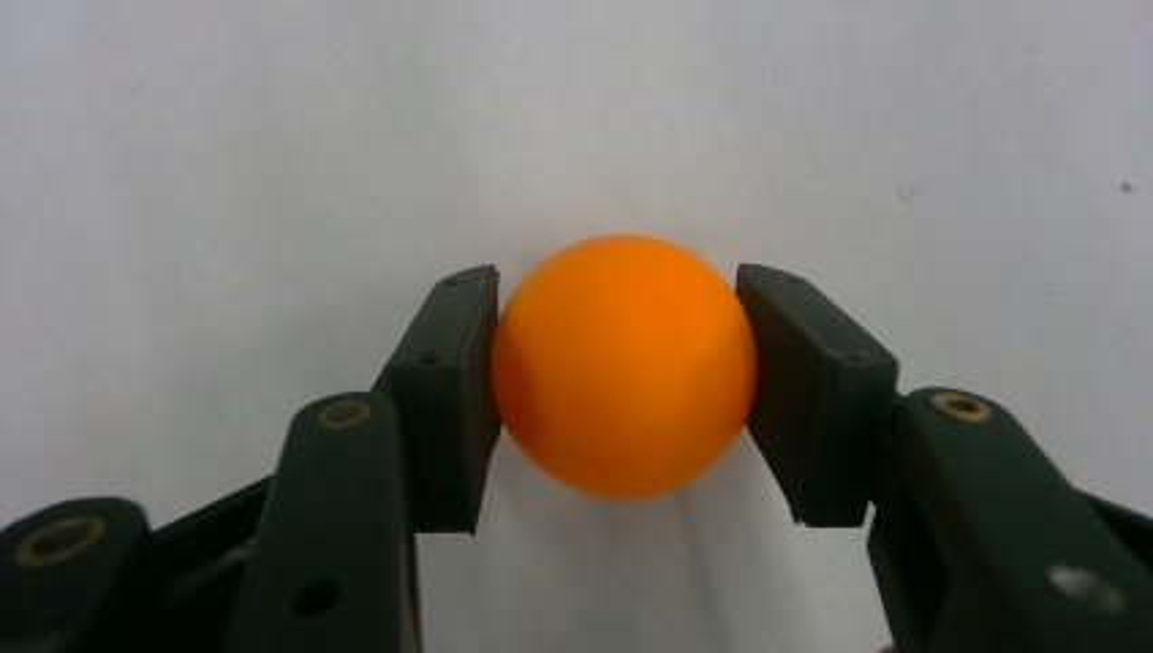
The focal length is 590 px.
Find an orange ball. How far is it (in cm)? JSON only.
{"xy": [621, 346], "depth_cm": 8.3}
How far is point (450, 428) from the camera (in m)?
0.08
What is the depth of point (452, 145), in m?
0.11
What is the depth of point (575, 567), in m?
0.11
